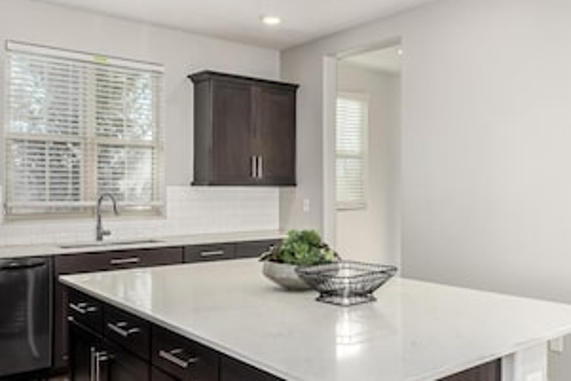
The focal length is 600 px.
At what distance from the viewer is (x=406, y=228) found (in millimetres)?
4584

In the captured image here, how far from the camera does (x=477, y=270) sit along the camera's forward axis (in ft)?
13.3

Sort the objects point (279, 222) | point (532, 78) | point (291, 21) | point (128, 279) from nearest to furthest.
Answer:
point (128, 279) → point (532, 78) → point (291, 21) → point (279, 222)

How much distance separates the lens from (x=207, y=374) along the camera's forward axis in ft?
5.94

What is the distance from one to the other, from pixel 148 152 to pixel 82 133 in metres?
0.57

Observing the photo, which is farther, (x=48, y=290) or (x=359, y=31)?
(x=359, y=31)

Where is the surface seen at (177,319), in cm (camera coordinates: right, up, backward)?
(-34, -41, -201)

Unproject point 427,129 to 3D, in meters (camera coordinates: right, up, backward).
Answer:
(1.08, 0.46, -4.43)

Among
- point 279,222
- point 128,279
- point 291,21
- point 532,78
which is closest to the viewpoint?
point 128,279

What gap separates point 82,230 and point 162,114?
46.5 inches

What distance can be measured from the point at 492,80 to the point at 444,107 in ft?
1.45

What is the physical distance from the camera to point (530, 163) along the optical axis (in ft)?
12.1

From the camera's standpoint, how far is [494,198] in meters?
3.92

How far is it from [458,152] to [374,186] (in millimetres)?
3066

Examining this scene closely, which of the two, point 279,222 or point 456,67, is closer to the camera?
point 456,67

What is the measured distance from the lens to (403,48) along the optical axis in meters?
4.68

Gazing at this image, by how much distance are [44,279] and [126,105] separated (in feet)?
5.51

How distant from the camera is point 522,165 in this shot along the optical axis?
12.2 feet

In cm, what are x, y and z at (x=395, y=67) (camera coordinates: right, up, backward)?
(133, 147, -706)

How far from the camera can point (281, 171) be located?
5.87 meters

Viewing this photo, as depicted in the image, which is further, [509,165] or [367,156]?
[367,156]

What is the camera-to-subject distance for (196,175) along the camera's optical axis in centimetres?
557

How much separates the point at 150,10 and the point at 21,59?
1013 millimetres
